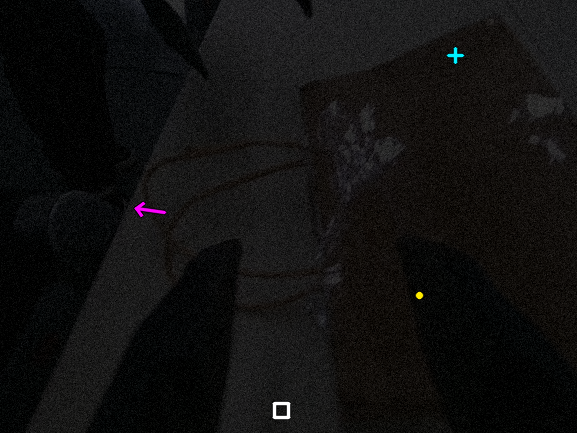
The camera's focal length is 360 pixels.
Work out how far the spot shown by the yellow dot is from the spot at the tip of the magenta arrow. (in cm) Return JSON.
{"answer_cm": 20.4}

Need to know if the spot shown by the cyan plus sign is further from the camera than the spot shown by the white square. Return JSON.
{"answer": true}

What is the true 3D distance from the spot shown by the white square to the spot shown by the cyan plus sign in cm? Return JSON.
{"answer_cm": 21.4}

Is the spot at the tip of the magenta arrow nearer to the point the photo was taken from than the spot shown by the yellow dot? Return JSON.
{"answer": false}

